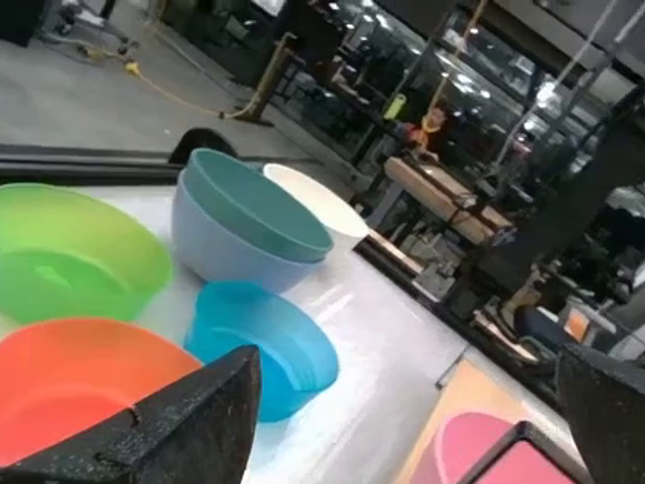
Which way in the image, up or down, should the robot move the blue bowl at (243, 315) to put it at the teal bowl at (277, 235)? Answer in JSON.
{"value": "up"}
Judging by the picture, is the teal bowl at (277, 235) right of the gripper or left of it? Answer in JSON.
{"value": "left"}
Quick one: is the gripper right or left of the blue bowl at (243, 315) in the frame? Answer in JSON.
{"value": "right"}
